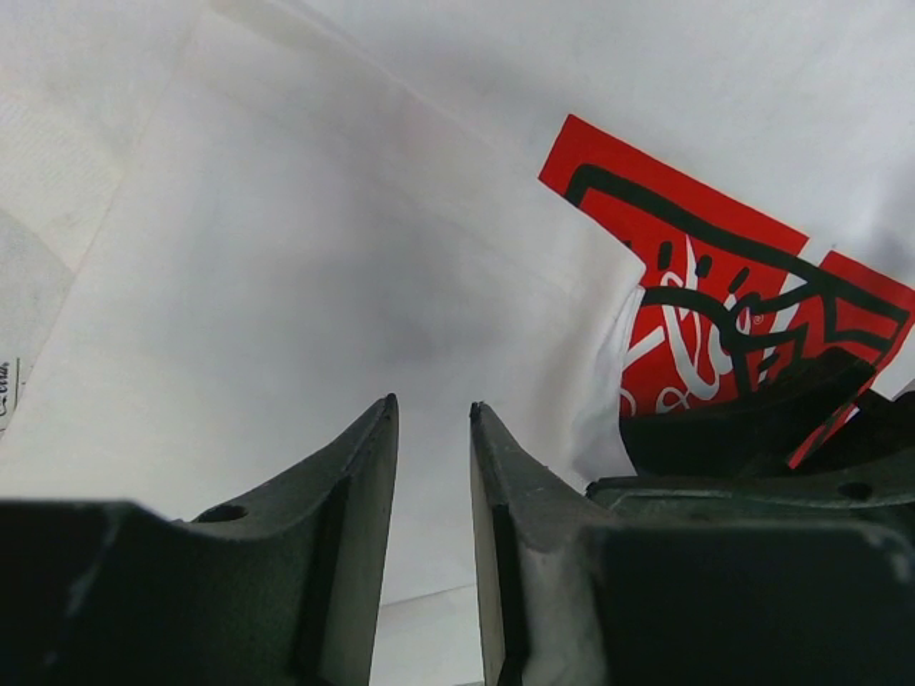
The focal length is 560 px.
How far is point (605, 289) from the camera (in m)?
0.204
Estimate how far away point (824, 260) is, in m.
0.243
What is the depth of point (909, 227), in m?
0.256
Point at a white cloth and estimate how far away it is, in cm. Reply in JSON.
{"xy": [312, 250], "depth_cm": 15.8}
